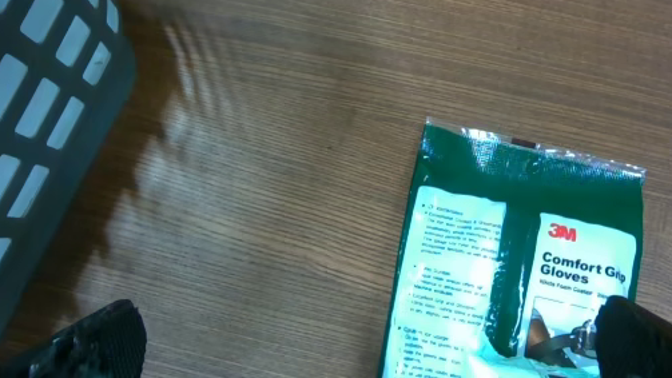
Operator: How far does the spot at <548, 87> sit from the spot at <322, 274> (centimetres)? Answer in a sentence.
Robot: The spot at <548, 87> lies at a distance from the spot at <322, 274> of about 18.6 centimetres.
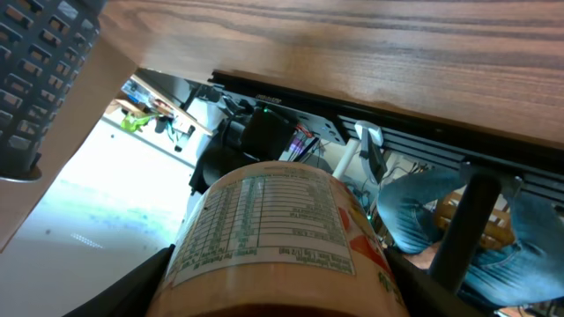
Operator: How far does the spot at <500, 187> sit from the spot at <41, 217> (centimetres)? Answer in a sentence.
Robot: The spot at <500, 187> lies at a distance from the spot at <41, 217> of about 265.3 centimetres.
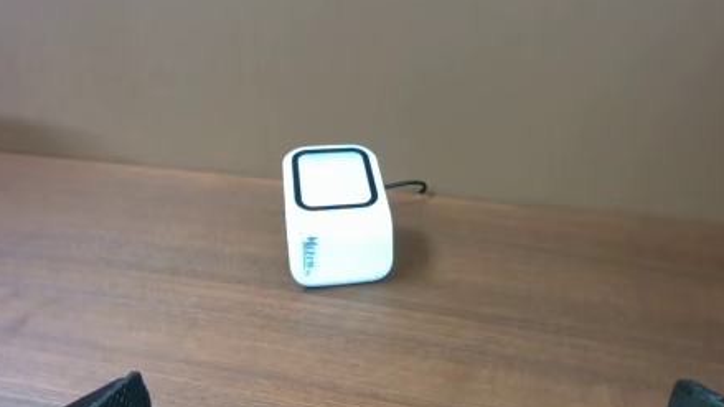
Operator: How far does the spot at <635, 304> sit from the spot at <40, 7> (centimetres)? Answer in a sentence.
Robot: The spot at <635, 304> lies at a distance from the spot at <40, 7> of about 76.0 centimetres.
